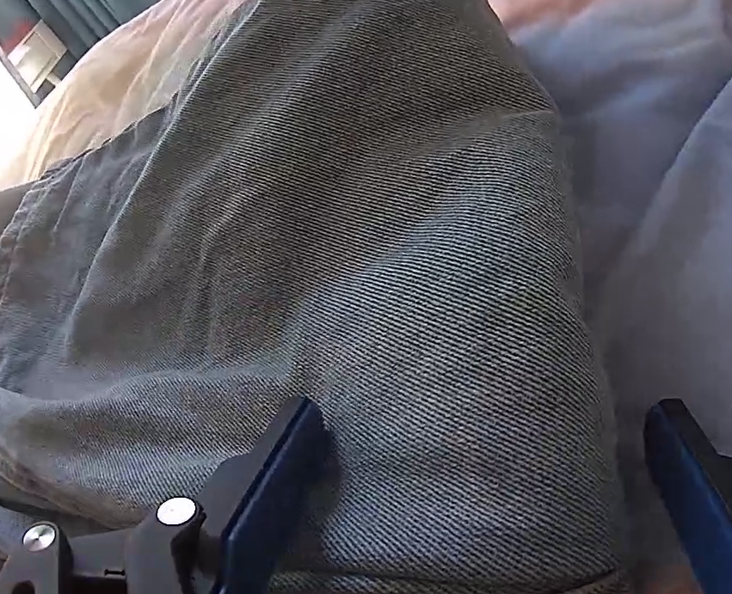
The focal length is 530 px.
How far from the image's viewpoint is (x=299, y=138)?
14.4cm

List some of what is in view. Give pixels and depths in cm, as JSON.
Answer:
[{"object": "jeans", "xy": [368, 239], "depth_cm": 12.8}]

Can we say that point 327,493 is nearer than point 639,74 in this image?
Yes

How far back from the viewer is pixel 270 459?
9.4 cm

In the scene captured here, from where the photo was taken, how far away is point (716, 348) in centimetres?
10.9

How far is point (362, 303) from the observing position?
0.395 ft

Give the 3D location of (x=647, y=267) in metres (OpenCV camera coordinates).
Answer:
(0.075, -0.007, 0.128)

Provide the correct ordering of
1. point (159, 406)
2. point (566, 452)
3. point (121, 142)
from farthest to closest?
point (121, 142), point (159, 406), point (566, 452)

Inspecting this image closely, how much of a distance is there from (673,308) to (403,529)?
0.289ft

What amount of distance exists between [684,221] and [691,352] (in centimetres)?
4.0

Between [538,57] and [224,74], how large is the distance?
0.121m

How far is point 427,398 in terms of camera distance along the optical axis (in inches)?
3.88

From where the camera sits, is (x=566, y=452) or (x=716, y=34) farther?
(x=716, y=34)

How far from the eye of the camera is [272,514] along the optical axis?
8.9cm

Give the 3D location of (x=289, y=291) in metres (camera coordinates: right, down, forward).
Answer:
(-0.020, -0.001, 0.137)

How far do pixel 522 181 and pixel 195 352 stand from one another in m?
0.103

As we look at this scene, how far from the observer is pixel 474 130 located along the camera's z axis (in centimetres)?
12.6

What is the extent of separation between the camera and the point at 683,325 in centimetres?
11.6
